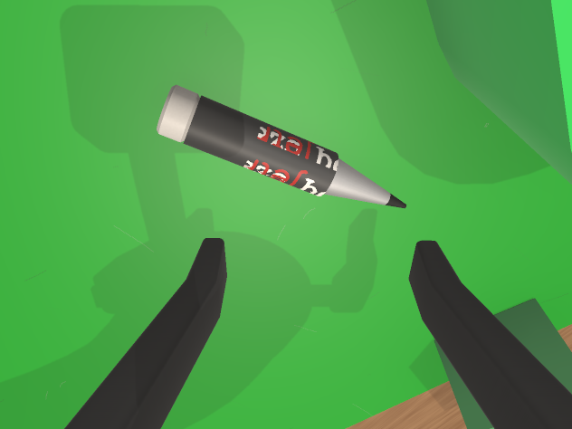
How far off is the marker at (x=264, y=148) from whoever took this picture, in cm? 14.0 cm
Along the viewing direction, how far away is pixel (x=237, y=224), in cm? 17.6 cm
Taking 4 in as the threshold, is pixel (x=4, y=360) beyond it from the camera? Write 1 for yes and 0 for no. 1
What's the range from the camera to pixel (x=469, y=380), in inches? 4.2 in
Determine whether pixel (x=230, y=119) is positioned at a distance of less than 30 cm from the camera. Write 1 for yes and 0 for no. 1
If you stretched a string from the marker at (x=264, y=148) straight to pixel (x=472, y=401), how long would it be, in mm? 138 mm
